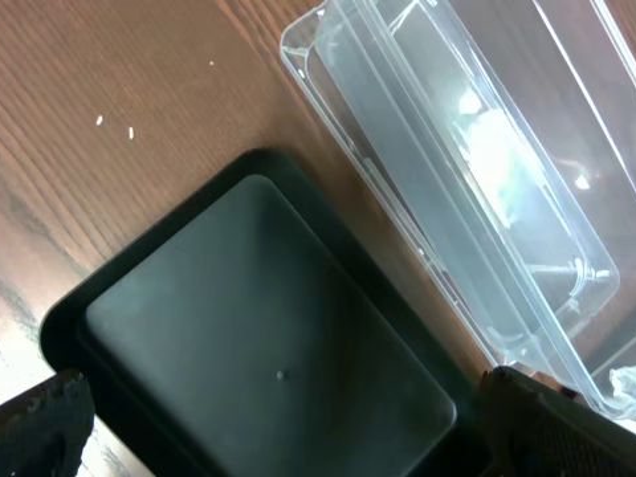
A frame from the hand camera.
What is the Euclidean distance between point (347, 251) and point (384, 158), in meters?
Around 0.075 m.
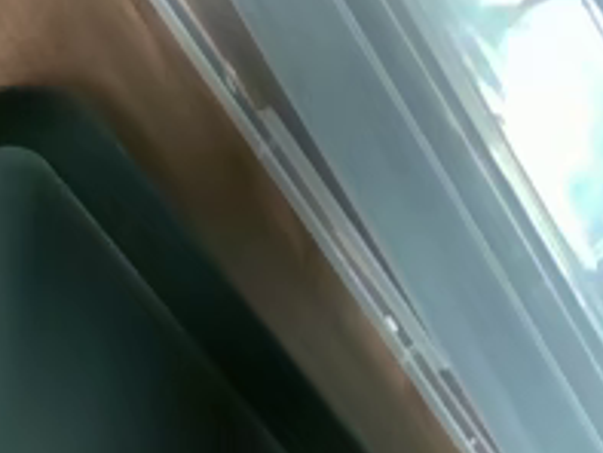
What is the Euclidean distance between point (411, 264) and point (277, 130), in meters?
Around 0.062 m.
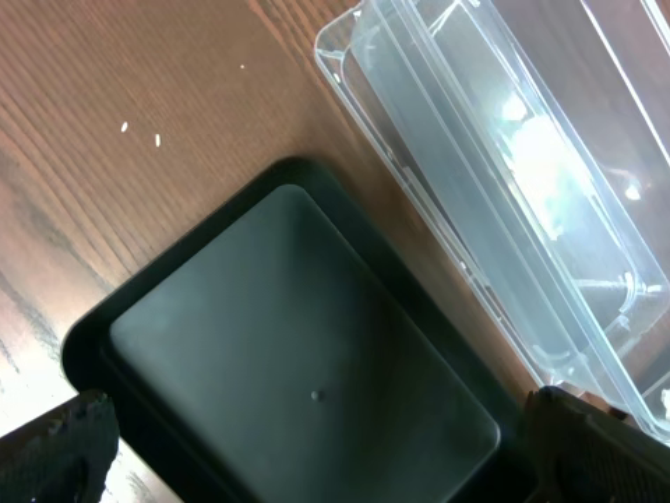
What is the Euclidean distance between point (48, 308) and point (159, 187), in meters?
Around 0.100 m.
